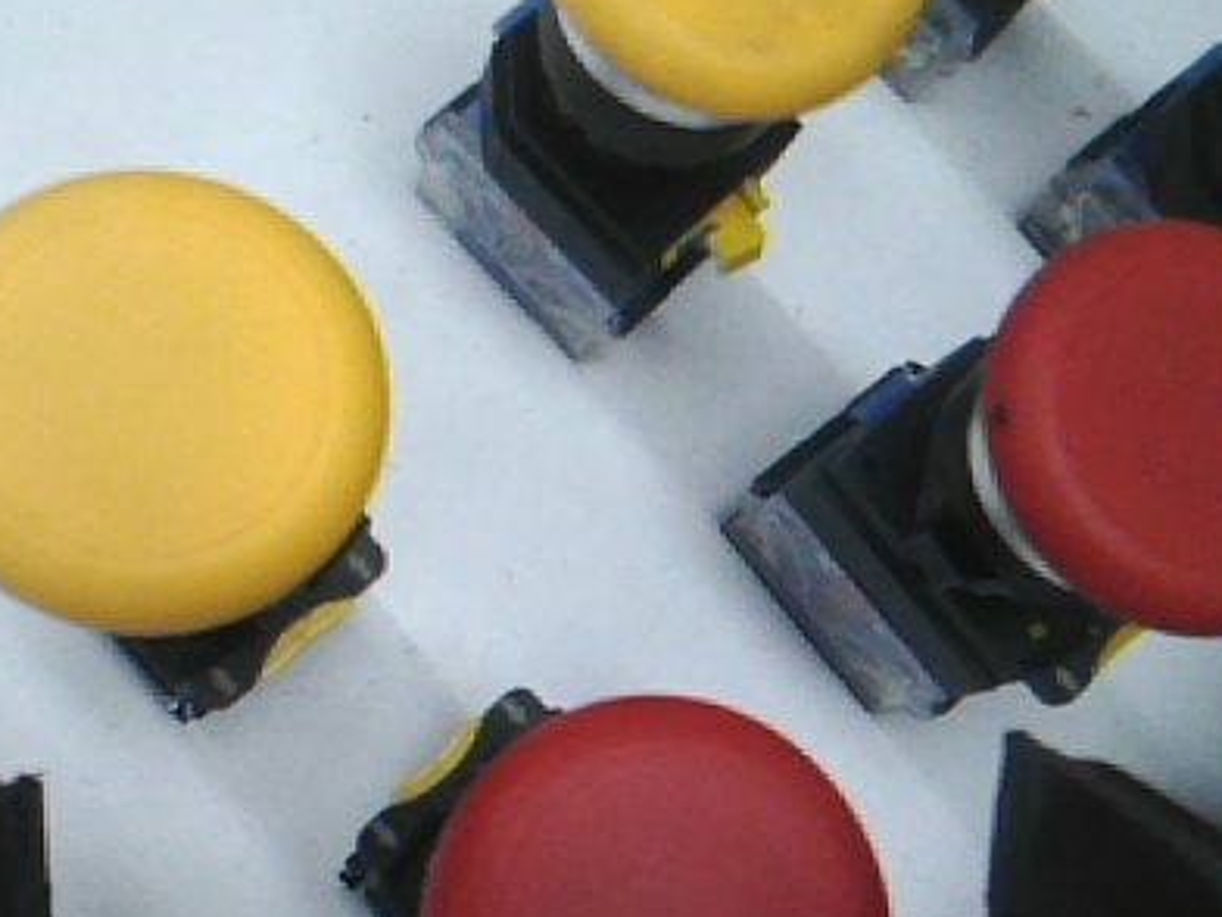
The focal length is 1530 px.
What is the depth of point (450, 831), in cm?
12.3
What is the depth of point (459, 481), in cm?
20.3
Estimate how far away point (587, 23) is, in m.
0.140
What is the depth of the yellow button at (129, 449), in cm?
12.3
